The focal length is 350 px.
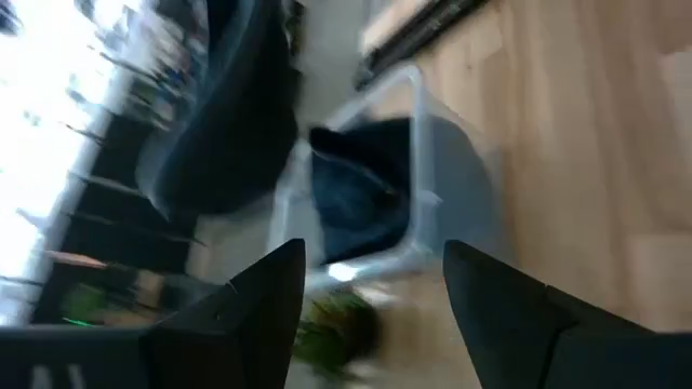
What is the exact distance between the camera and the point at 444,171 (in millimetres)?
270

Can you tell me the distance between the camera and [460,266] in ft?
0.308

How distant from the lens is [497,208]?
36.0 centimetres

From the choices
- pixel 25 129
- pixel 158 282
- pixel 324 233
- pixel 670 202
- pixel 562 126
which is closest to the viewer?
pixel 670 202

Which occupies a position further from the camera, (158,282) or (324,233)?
(158,282)

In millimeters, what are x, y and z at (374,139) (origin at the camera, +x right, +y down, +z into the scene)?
(27, -59, 361)

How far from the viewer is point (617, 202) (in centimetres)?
27.8

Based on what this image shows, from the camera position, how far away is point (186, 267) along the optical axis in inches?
164.41

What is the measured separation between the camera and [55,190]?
11.531 ft

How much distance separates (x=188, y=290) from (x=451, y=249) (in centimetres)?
334.0

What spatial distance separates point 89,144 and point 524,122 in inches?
171.55

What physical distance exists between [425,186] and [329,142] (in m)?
0.140

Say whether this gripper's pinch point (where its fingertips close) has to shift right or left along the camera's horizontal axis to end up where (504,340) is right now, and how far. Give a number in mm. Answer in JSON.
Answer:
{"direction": "right", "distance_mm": 23}

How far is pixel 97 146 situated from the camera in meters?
3.633

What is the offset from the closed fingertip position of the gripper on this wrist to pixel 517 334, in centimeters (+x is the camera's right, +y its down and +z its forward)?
(2.4, 0.8, -4.0)

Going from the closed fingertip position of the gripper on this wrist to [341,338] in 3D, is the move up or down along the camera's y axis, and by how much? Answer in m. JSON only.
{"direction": "down", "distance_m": 0.144}

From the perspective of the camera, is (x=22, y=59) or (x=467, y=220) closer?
(x=467, y=220)

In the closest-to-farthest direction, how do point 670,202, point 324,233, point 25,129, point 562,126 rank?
point 670,202
point 562,126
point 324,233
point 25,129

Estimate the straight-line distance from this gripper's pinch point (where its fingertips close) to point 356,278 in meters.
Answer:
0.187

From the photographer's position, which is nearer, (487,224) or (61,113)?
(487,224)

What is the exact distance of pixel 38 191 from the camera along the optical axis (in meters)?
3.438

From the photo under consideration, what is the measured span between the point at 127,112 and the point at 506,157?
4.277 m

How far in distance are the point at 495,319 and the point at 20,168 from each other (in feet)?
15.061

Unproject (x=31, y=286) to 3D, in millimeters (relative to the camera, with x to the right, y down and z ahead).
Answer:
(-3037, 859, 3324)

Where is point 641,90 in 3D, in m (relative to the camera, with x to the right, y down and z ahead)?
(0.242, -0.089, 0.285)

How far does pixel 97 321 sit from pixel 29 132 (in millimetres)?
2150

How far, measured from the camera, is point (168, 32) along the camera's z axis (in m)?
3.712
